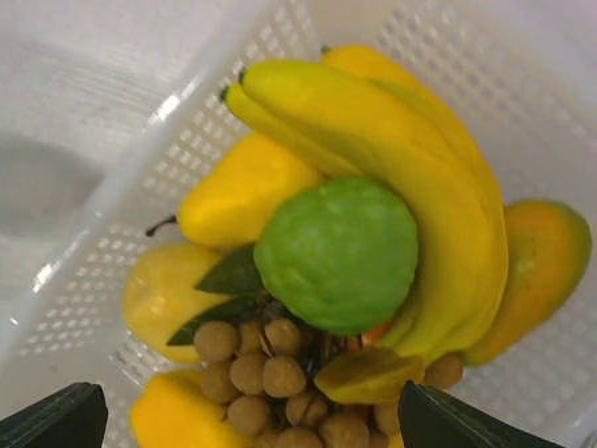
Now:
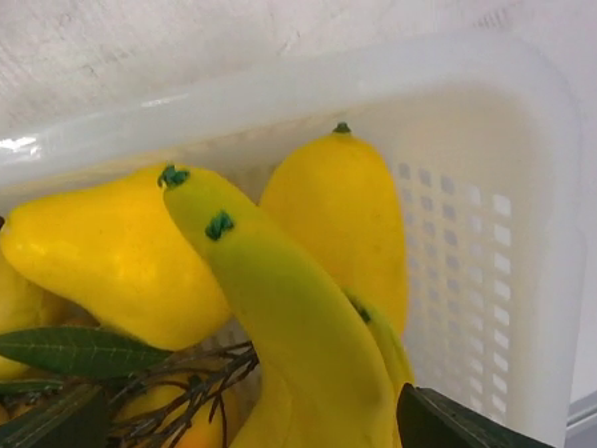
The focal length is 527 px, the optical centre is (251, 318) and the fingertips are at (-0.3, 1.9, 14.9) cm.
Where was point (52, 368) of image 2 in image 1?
[245, 290]
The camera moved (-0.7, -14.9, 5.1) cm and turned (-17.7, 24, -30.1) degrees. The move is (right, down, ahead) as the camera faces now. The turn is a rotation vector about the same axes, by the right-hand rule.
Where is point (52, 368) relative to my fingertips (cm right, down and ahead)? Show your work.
Match in image 1: (245, 290)
Lens distortion: small
Corrected for the turn = (245, 290) rotated by (17.7, -24, 30.1) degrees = (76, 50)
Shift in y = 50 - 368 = -318 px
Pixels from centre = 50 - 318 = -268 px
Depth = (focal length * move down - pixels from centre * move ahead) / shift = (527 * (-14.9) - (-268) * 5.1) / (-318) = (-7852.3 - (-1366.8)) / (-318) = -6485.5 / (-318) = 20.4 cm
Right of the camera = (x - centre x) * depth / focal length = (52 - 251) * 20.4 / 527 = -7.7 cm
Down from the camera = (y - centre y) * depth / focal length = (368 - 318) * 20.4 / 527 = 1.9 cm
From the fingertips = (right, down, depth) - fingertips = (-7.7, 1.9, 20.4) - (-0.3, 1.9, 14.9) = (-7.4, 0.0, 5.5) cm
Is that point where the fingertips would close? no
